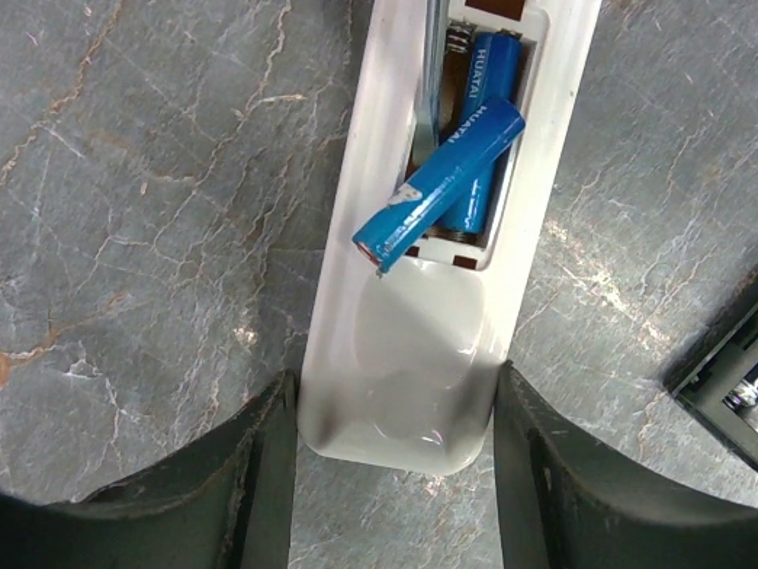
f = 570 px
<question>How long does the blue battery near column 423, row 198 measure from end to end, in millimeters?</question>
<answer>44 mm</answer>
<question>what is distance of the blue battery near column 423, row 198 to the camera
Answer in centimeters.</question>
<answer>11.9 cm</answer>
